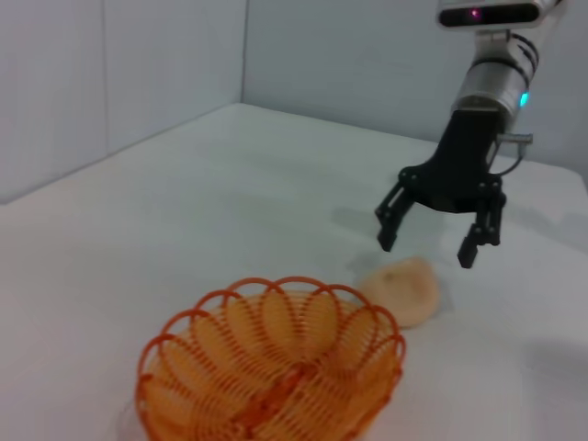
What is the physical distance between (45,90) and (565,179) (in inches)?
28.07

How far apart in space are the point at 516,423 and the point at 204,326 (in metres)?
0.21

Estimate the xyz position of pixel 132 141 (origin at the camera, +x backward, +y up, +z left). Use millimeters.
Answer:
(-728, 106, 201)

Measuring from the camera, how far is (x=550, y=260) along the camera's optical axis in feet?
1.94

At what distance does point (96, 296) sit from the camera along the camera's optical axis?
17.16 inches

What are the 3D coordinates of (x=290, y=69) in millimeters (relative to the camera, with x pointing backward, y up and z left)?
(-964, 264, -5)

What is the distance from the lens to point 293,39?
3.088 feet

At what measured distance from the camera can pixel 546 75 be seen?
85.6 cm

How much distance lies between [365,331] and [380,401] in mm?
68

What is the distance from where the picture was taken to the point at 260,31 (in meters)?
0.95

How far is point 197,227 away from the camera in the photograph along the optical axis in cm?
55.8

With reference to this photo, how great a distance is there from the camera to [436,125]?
930 mm

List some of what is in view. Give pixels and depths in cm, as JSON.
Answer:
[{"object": "pastry", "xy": [403, 289], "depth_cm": 44.1}]

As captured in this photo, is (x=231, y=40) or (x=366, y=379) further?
(x=231, y=40)

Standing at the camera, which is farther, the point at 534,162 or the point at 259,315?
the point at 534,162

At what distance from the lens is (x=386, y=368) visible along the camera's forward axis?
0.37 metres

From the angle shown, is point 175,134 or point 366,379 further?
point 175,134

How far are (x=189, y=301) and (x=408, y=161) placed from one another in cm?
48.5
